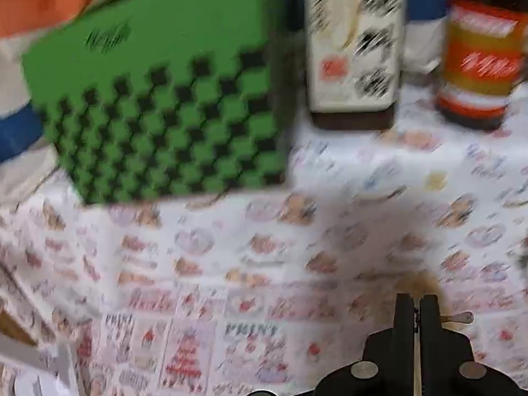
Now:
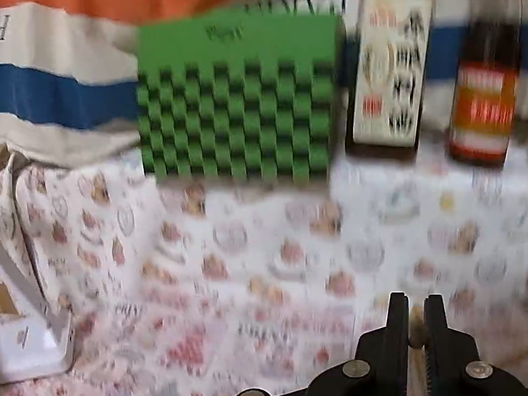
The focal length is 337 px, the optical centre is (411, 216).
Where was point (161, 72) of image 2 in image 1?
[59, 102]
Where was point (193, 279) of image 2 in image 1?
[169, 278]
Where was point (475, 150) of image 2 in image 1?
[470, 107]
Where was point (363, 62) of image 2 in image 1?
[317, 13]
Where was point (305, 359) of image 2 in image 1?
[297, 355]
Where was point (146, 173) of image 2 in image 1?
[86, 204]
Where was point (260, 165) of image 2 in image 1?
[201, 178]
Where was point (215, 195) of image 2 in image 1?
[166, 208]
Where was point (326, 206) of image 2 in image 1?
[293, 199]
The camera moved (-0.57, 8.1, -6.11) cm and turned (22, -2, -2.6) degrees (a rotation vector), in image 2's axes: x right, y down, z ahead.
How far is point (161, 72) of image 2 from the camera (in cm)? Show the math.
Same point in image 1: (59, 102)
Lens distortion: too large to triangulate
Depth ≈ 19.0 cm
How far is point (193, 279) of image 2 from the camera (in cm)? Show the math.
Same point in image 1: (169, 278)
Lens distortion: too large to triangulate
Depth ≈ 29.4 cm
